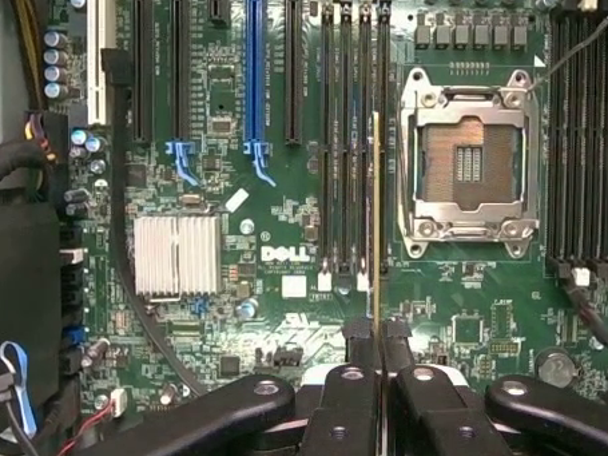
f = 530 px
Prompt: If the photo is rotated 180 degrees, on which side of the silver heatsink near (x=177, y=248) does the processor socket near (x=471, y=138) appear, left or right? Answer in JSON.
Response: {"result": "left"}

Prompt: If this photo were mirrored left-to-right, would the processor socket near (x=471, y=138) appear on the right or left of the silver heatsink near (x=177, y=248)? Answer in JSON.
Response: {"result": "left"}

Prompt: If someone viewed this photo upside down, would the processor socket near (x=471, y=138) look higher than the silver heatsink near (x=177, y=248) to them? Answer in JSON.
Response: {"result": "no"}

